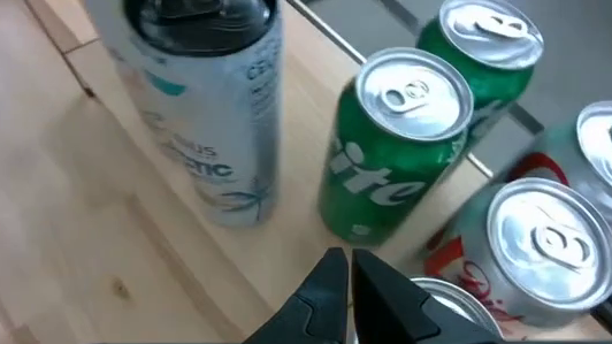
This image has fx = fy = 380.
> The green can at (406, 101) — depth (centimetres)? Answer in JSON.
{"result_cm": 16.4}
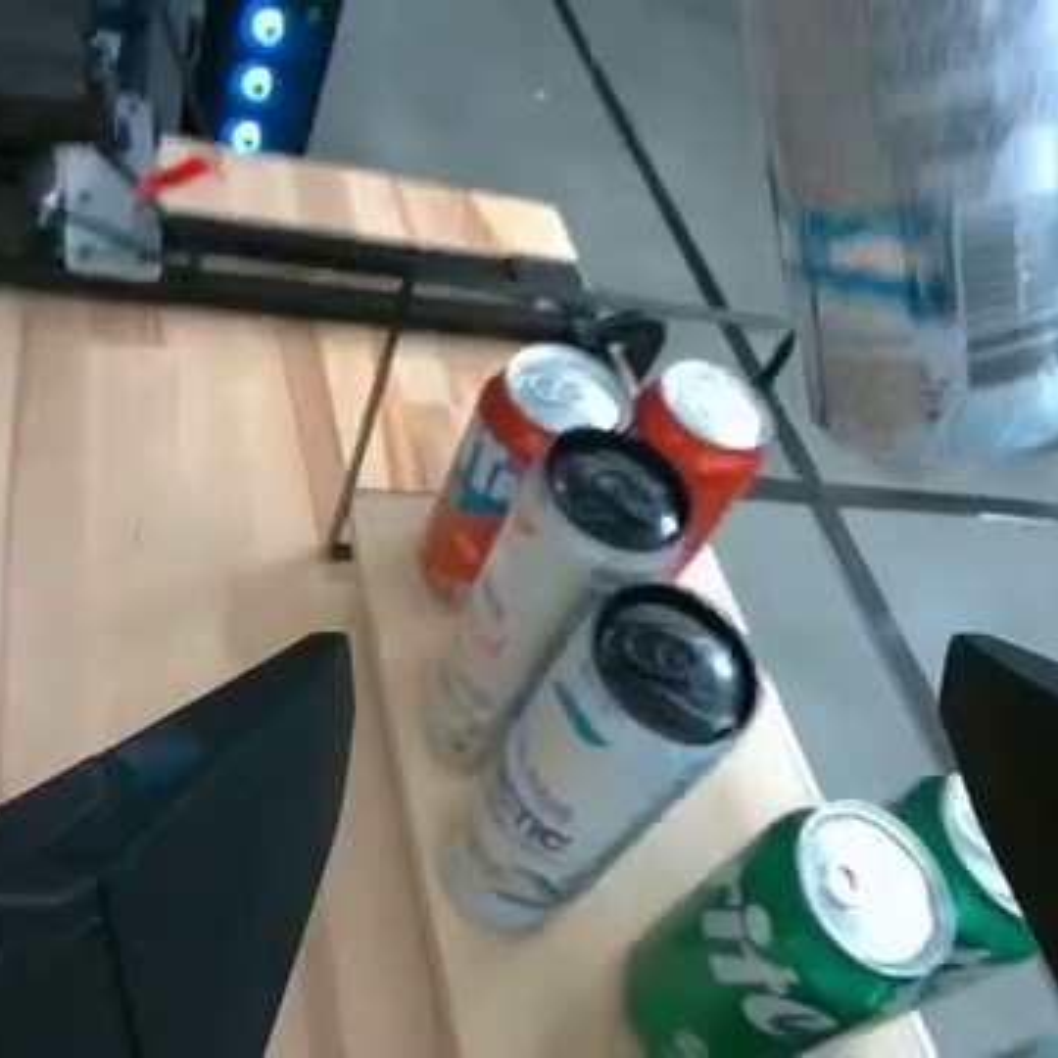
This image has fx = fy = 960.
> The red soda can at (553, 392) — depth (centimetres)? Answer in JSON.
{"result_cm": 38.9}
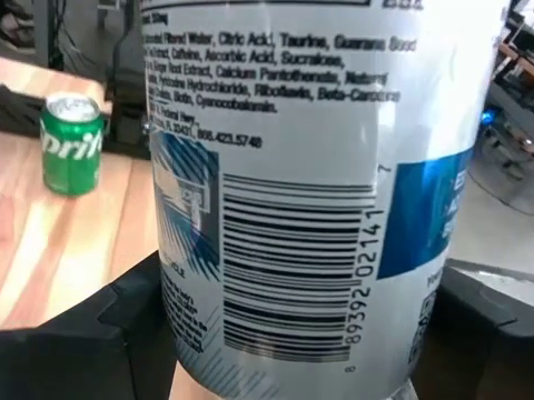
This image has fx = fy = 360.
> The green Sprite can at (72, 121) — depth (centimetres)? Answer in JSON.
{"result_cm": 39.7}
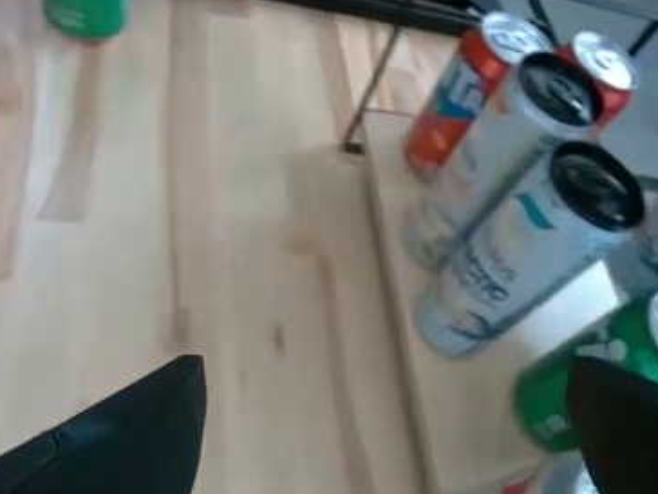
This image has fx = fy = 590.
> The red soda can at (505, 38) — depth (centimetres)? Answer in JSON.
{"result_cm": 38.4}
